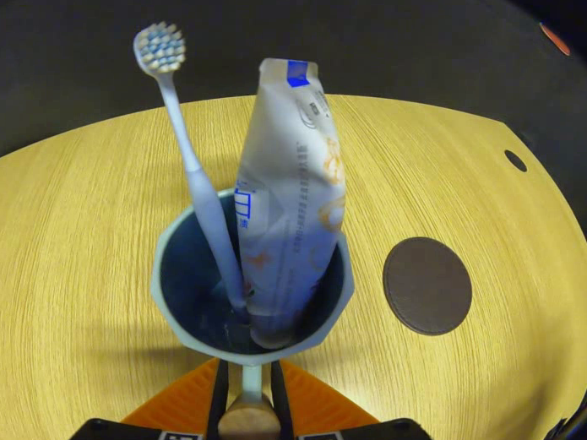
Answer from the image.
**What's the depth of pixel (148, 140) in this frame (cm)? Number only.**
31.4

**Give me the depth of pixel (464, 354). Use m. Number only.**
0.183

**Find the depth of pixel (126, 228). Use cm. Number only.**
23.4

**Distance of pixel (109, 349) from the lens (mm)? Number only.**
163

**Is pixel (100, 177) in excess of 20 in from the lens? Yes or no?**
No.

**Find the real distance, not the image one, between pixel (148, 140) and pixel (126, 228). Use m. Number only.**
0.158

